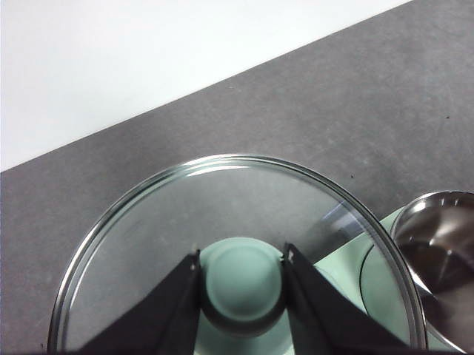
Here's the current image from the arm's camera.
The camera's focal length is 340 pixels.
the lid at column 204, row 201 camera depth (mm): 430
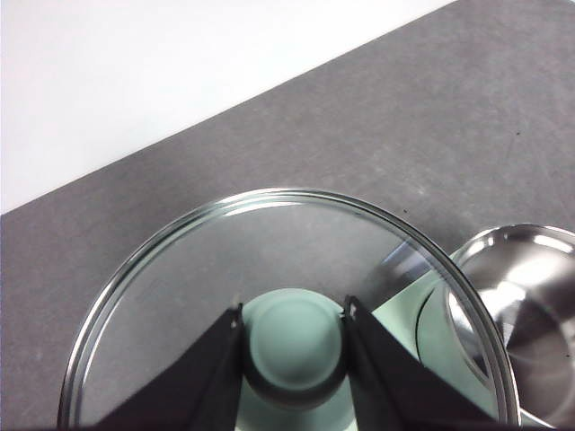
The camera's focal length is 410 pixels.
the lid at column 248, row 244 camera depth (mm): 462
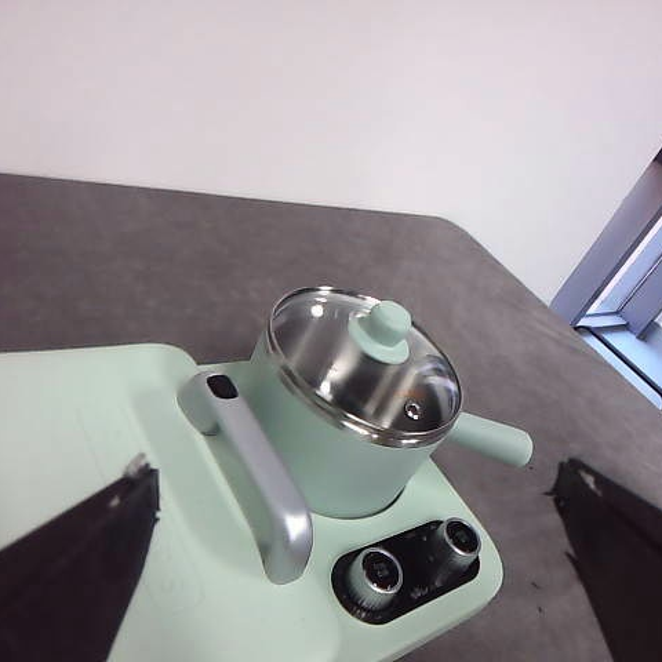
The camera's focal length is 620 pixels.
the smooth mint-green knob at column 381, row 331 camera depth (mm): 438
